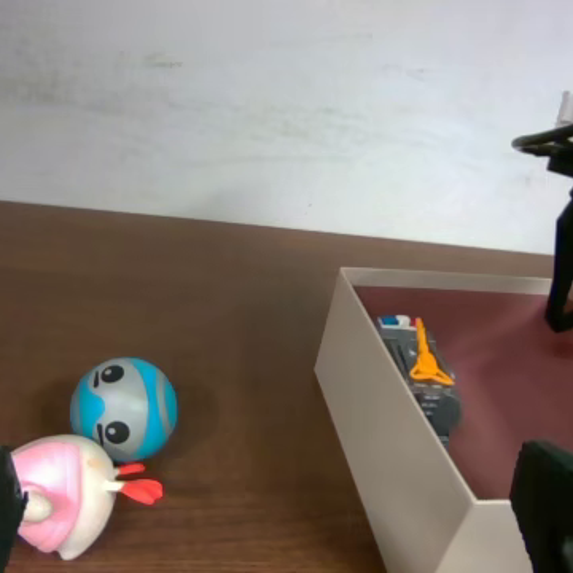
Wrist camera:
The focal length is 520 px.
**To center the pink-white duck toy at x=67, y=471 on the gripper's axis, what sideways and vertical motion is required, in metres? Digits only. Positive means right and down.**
(-0.092, 0.106)

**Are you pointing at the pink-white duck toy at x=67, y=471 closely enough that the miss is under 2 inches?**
no

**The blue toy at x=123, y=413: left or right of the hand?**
left

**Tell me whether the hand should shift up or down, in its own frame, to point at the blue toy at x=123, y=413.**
down

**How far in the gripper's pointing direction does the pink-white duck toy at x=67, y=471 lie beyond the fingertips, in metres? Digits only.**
0.102

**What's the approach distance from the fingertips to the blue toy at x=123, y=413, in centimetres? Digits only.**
14.3

